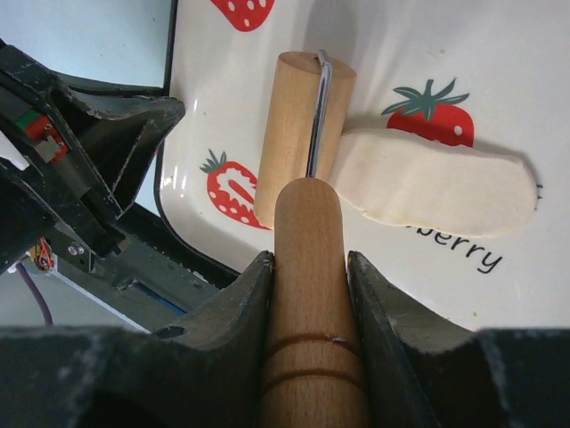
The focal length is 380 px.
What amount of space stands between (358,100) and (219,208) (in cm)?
13.5

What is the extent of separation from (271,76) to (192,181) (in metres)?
0.105

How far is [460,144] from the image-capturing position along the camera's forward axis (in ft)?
0.648

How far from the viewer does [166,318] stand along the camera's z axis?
0.392 metres

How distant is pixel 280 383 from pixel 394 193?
0.152 m

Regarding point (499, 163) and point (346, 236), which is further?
point (346, 236)

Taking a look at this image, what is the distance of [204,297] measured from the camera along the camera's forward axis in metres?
0.355

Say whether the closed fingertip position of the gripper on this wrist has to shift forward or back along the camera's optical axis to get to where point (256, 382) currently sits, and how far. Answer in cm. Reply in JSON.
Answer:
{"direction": "back", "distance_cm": 4.8}

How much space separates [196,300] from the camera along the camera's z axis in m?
0.361

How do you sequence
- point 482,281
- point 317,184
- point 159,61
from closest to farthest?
1. point 317,184
2. point 482,281
3. point 159,61

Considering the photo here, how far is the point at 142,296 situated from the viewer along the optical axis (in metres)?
0.391

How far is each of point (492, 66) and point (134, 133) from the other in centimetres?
18.6

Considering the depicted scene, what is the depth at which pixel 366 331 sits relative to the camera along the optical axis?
9.9 centimetres

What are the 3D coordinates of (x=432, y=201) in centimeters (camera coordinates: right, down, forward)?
(8.5, -0.7, 21.5)

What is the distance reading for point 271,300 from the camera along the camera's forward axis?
12.3cm

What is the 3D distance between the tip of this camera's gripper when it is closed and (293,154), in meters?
0.071

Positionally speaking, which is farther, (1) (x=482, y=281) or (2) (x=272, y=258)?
(1) (x=482, y=281)

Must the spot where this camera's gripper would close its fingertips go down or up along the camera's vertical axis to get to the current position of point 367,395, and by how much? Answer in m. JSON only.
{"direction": "down", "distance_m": 0.029}

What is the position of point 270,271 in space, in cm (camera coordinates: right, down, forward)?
(-0.4, 1.9, 12.4)

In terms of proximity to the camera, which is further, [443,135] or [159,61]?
[159,61]

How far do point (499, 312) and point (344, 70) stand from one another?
0.178 meters

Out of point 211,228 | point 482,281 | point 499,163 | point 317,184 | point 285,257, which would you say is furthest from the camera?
point 211,228

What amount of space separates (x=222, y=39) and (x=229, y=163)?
0.079m

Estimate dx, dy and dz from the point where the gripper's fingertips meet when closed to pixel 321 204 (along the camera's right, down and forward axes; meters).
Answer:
(0.003, -0.021, 0.002)

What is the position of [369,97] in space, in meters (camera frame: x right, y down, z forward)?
(0.046, -0.063, 0.206)

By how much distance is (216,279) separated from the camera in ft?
1.108

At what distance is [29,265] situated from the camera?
45.3 cm
